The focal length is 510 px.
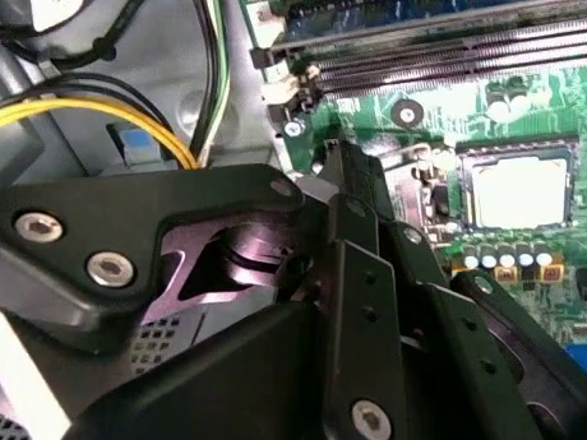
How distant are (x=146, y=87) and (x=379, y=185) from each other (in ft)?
0.370

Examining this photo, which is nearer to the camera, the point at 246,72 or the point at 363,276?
the point at 363,276

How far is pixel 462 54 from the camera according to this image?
0.159 meters

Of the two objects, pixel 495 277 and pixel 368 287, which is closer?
pixel 368 287

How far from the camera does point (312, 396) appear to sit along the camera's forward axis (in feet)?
0.226

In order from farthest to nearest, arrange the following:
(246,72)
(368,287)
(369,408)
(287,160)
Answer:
(287,160) > (246,72) > (368,287) > (369,408)

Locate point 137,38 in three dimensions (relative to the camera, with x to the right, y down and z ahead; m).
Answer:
(-0.061, -0.071, 0.197)

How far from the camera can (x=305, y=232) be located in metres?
0.119

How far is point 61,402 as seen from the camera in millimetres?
66

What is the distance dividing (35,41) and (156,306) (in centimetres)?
16.2

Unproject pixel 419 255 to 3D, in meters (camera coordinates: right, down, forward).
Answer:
(0.030, 0.009, 0.121)

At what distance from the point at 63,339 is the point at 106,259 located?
0.012 meters

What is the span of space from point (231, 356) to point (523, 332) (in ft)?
0.224

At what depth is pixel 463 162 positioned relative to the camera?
0.188m

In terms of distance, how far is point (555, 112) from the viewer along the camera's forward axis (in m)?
0.172

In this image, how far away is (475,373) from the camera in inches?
3.17

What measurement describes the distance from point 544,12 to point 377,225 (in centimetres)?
8.8

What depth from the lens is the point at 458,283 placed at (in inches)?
4.75

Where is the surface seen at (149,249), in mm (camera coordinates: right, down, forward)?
(-23, 5, 81)

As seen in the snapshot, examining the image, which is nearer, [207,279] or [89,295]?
[89,295]

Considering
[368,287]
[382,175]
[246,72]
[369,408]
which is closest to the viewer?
[369,408]

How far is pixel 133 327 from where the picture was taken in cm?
7.5

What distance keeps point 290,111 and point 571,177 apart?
0.352 ft
